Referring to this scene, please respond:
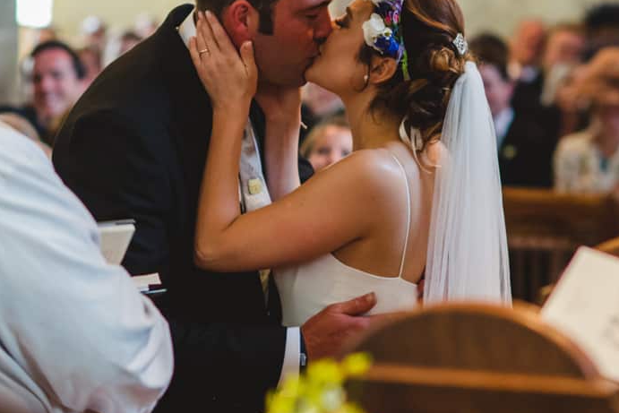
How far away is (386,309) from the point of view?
300 cm

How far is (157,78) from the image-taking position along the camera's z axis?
9.63 feet

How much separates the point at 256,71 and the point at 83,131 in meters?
0.31

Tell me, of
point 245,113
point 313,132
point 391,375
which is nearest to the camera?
point 391,375

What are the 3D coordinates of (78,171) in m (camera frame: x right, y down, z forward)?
(-0.39, -0.06, 2.86)

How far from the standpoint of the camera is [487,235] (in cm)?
296

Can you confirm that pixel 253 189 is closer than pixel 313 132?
Yes

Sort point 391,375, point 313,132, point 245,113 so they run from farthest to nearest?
point 313,132 → point 245,113 → point 391,375

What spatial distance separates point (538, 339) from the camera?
1719 millimetres

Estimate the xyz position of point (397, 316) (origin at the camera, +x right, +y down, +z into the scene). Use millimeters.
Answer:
(92, 116, 1814)

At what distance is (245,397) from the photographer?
9.33ft

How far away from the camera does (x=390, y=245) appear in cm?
299

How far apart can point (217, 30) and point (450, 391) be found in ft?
4.23

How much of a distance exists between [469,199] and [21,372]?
3.50 ft

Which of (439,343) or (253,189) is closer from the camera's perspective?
(439,343)

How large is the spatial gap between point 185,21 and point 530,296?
290 cm

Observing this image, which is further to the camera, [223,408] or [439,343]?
[223,408]

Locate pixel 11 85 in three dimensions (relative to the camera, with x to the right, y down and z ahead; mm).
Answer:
(-1275, -516, 7239)

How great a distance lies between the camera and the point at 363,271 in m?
2.99

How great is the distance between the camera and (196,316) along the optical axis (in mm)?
2949

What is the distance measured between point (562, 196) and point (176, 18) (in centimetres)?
275

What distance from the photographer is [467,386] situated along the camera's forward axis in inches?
68.7

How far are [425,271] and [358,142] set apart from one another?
26cm
